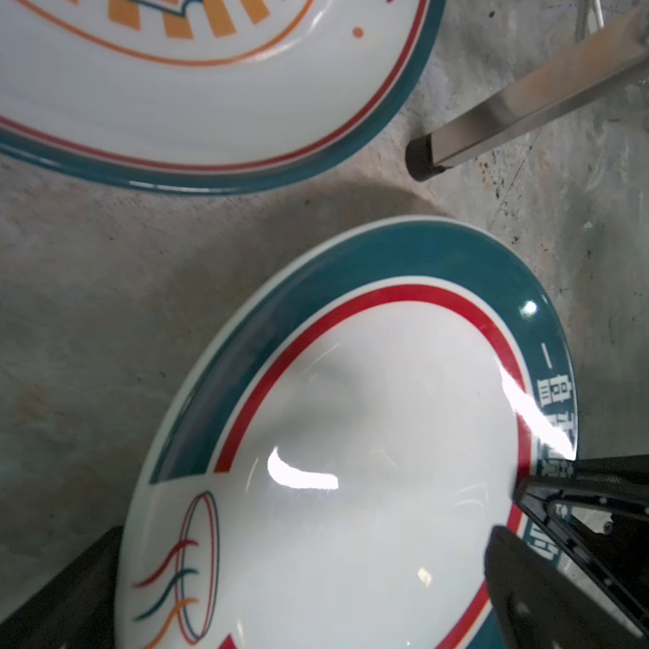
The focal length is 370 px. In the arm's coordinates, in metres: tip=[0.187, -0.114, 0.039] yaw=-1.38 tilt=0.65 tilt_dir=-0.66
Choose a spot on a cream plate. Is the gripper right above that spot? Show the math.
Cream plate: pixel (369, 404)
Going straight down, the gripper lands at: (266, 500)
Error right in the image ≈ 0.041 m
Error up in the image ≈ 0.024 m
Image right, in the arm's axes = (cos(yaw), sin(yaw)) = (cos(-1.38), sin(-1.38)) = (0.190, -0.982)
Image up, in the arm's axes = (-sin(yaw), cos(yaw)) = (0.982, 0.190)
Move = error right * image right + error up * image up = 0.041 * (0.190, -0.982) + 0.024 * (0.982, 0.190) = (0.031, -0.036) m
New position = tip + move = (0.187, -0.114) + (0.031, -0.036) = (0.218, -0.150) m
Distance to move = sqrt(0.031^2 + (-0.036)^2) = 0.048 m
Lined up (within 0.02 m)? 0.048 >= 0.02, so no
